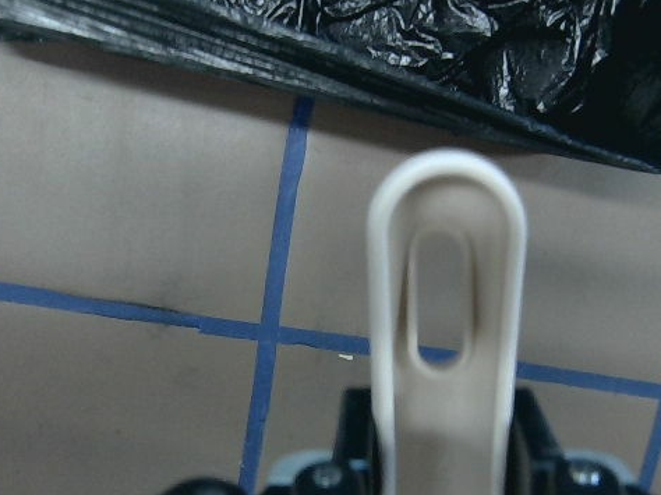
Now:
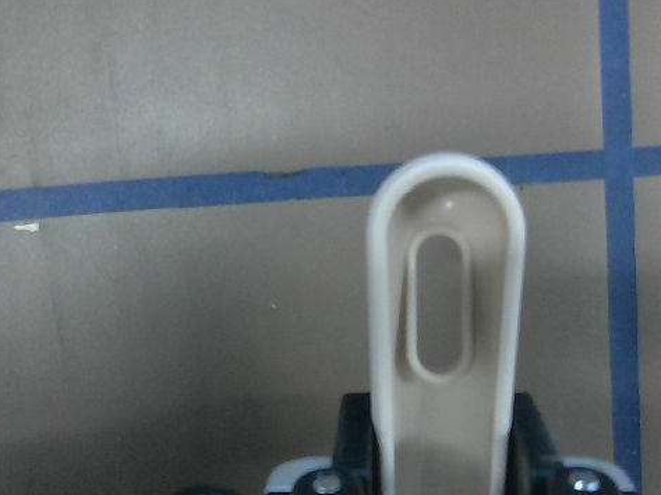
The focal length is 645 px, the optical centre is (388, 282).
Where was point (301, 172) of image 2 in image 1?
hidden
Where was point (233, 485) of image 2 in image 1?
out of view
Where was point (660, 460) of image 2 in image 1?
out of view
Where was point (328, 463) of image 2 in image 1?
on the gripper
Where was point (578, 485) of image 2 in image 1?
on the gripper
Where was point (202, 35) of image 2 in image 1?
hidden
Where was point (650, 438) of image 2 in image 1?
out of view
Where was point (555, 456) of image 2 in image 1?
on the gripper
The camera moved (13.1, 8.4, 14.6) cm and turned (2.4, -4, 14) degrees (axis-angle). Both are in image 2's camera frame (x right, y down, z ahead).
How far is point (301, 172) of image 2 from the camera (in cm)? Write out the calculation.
Same point in image 1: hidden, so can't triangulate
Depth by eye ≈ 20.8 cm
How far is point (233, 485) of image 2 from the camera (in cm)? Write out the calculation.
Same point in image 1: out of view, so can't triangulate
Depth by eye ≈ 21.7 cm
